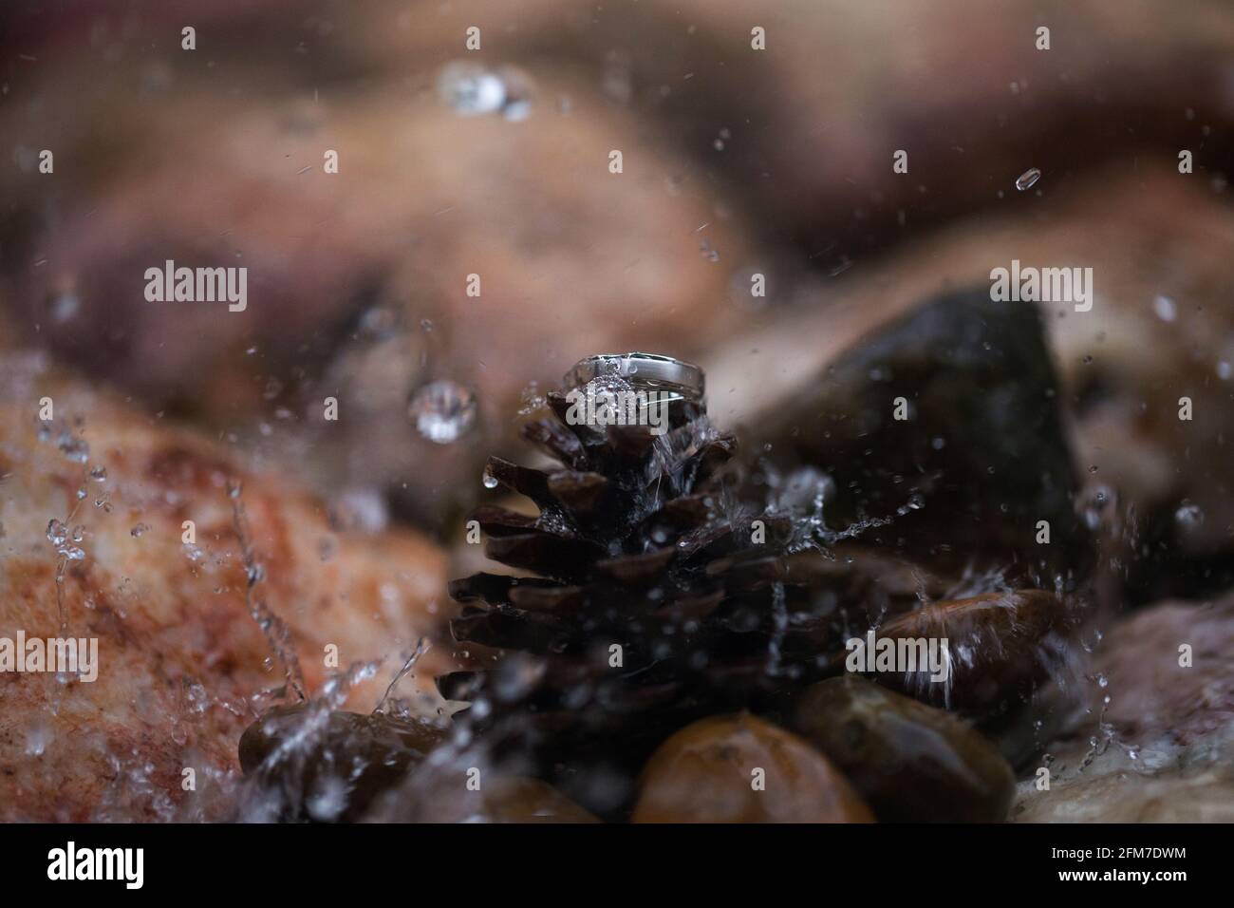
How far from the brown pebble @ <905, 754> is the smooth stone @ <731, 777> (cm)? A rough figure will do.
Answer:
2 centimeters.
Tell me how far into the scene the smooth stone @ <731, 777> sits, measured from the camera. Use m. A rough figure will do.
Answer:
0.16 meters.
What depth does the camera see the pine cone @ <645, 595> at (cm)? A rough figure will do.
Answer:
17 centimeters.
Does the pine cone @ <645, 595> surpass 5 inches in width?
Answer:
No.
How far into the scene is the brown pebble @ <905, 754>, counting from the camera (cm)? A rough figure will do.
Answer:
16 centimeters.
